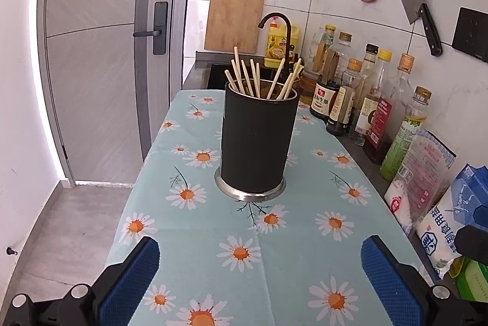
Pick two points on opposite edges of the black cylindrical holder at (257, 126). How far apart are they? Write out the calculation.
True size ~ 19.1 cm
Edges: (250, 200), (263, 80)
Size in the image = sqrt((263 - 250)**2 + (200 - 80)**2) = 121 px
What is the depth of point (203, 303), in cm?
24.2
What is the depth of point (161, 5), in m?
0.960
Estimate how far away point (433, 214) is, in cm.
32.8
